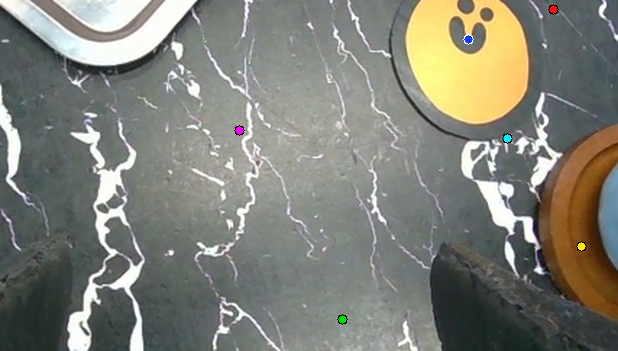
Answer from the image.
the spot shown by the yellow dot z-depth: 0.321 m
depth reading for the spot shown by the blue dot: 0.337 m
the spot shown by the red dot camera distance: 0.350 m
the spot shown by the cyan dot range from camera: 0.337 m
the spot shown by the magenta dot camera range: 0.314 m
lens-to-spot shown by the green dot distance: 0.311 m
